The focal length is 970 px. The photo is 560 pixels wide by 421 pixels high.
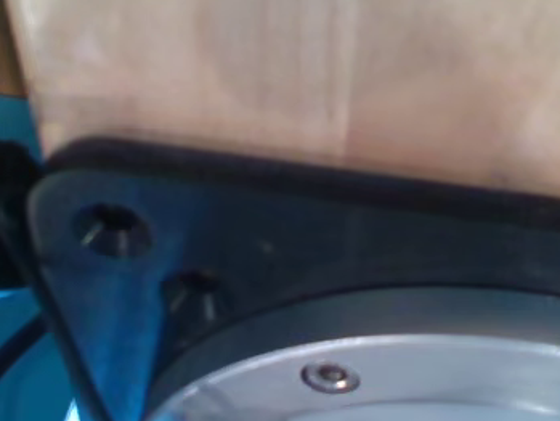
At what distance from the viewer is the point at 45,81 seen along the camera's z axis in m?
0.126

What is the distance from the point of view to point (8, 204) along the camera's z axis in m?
0.142

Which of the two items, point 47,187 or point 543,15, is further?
point 47,187

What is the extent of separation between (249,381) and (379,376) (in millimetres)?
20

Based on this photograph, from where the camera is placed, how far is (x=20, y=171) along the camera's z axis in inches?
5.70

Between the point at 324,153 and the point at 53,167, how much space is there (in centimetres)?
3.7

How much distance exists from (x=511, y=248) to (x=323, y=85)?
0.105ft

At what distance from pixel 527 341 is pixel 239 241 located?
40 millimetres

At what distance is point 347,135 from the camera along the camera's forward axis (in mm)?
122

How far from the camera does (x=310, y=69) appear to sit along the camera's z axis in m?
0.115

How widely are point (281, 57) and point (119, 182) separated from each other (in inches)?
1.12

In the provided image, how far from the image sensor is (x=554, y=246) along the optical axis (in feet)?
0.403

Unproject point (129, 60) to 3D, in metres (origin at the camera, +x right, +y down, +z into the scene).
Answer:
(-0.018, -0.018, 0.120)

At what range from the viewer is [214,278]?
0.459 feet

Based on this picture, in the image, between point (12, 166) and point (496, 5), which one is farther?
point (12, 166)

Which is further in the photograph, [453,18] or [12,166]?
[12,166]

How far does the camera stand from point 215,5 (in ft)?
0.365

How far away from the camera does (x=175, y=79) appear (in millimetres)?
121

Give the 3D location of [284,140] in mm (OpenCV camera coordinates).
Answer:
(1, -9, 124)

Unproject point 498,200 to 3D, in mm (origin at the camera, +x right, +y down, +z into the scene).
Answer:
(28, -1, 124)
